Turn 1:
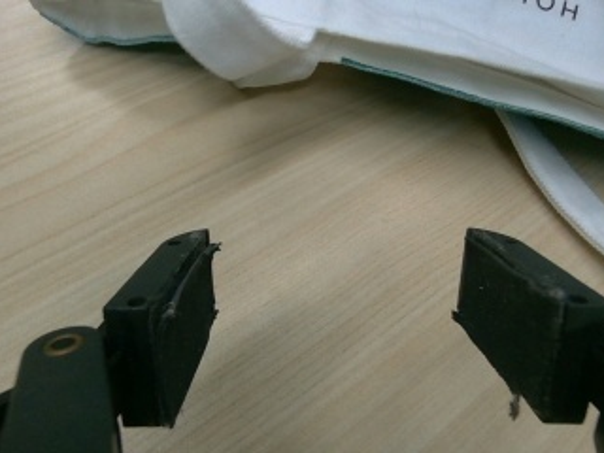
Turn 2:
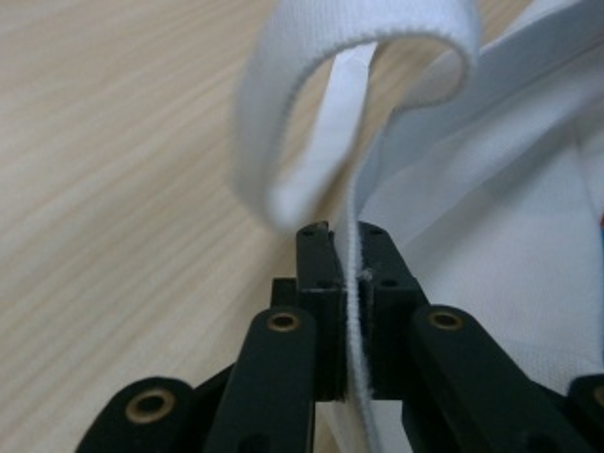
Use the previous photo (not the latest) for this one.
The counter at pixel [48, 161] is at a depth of 157 mm.
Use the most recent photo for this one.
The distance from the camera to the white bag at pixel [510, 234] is 197 mm.
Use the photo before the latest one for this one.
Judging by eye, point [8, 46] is 182 mm from the camera.
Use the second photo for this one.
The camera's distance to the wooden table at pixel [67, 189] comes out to 186 mm.
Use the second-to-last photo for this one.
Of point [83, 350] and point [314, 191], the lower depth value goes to point [83, 350].
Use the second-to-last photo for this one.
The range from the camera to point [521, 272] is 78 mm.
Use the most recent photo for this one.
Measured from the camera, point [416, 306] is 77 mm away.
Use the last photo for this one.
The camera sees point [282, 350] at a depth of 65 mm.
